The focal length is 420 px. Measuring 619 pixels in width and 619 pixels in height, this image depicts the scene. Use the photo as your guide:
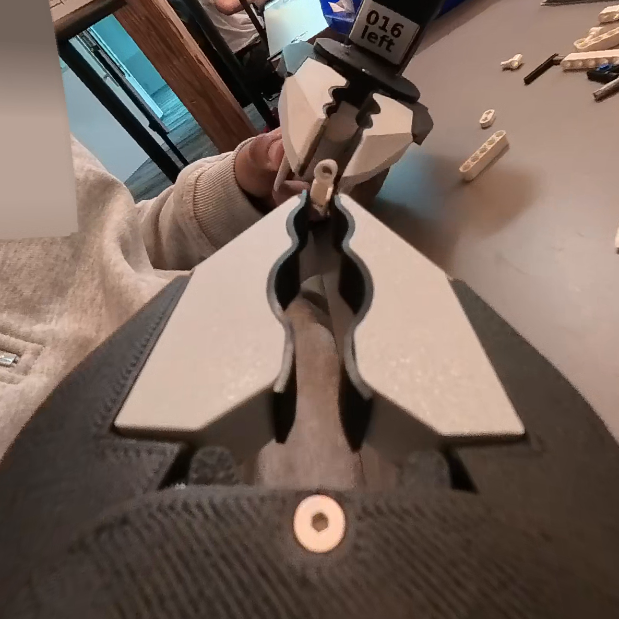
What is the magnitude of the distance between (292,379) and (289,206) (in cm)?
5.9

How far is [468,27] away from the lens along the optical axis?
0.39 meters

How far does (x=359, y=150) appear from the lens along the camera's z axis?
15.7 cm

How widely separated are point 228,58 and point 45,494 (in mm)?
874

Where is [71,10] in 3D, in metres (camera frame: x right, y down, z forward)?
(-0.330, -0.415, 0.521)

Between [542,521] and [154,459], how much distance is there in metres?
0.05

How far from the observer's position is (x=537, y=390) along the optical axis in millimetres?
73

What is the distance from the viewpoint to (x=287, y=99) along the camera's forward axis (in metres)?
0.17

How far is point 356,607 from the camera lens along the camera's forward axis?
0.164 feet

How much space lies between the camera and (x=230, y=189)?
0.29 meters

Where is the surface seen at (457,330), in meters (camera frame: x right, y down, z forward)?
(0.029, 0.003, 0.082)

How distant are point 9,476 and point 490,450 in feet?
0.22

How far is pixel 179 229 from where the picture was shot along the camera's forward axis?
0.32m

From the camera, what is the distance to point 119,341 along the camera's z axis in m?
0.08

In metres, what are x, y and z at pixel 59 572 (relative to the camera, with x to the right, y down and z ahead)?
(-0.027, 0.027, 0.053)

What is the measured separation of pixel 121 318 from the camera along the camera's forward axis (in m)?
0.22
